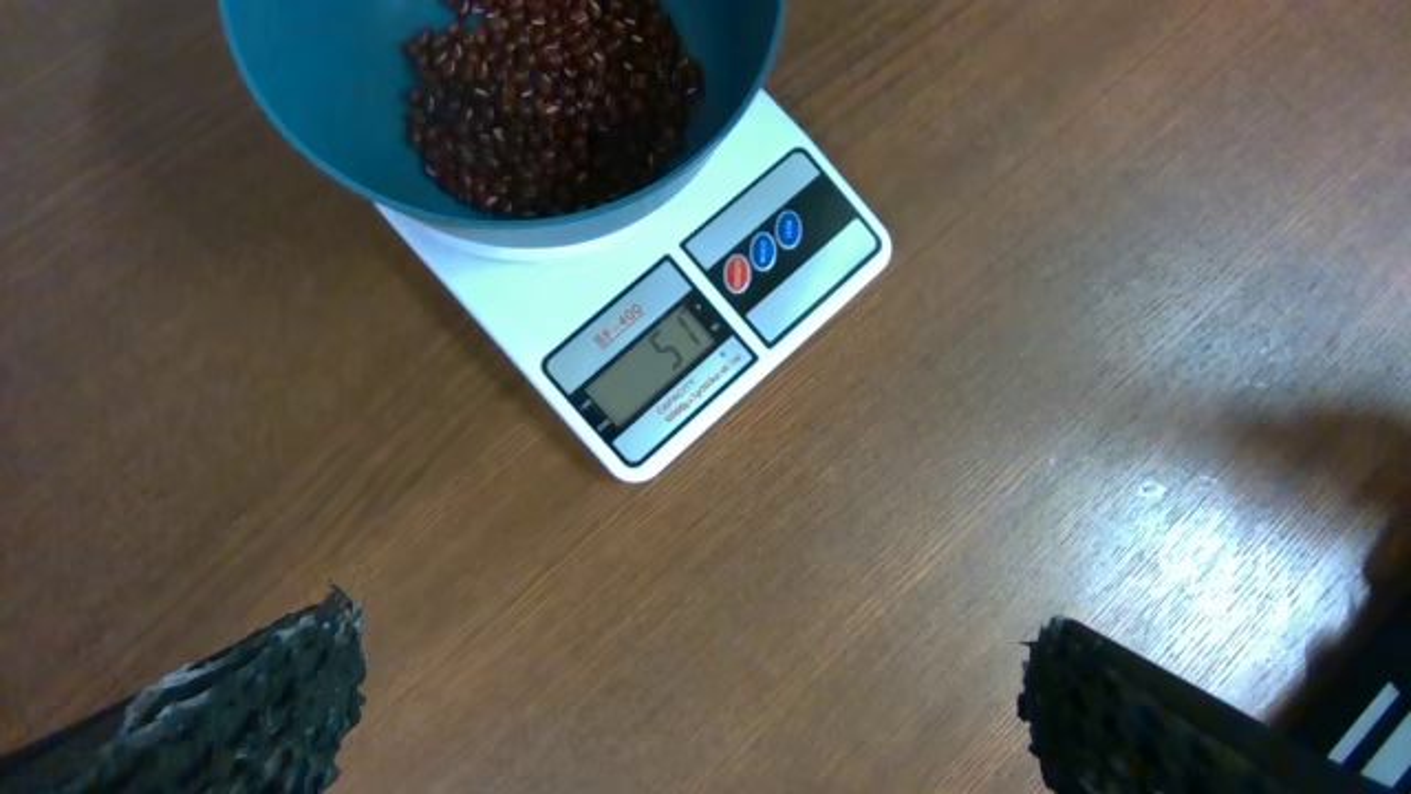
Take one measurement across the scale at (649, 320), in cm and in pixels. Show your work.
Real size ~ 15.3 cm
Edge pixels: (505, 354), (782, 108)
Size in pixels = sqrt((782 - 505)**2 + (354 - 108)**2) = 370 px
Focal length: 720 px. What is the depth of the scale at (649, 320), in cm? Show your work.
Distance = focal length * real size / size in pixels = 720 * 15.3 / 370 = 29.8 cm
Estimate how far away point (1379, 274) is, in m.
0.336
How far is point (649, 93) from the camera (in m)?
0.276
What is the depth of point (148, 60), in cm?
31.0
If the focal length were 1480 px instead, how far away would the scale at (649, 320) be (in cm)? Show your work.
Distance = focal length * real size / size in pixels = 1480 * 15.3 / 370 = 61.2 cm
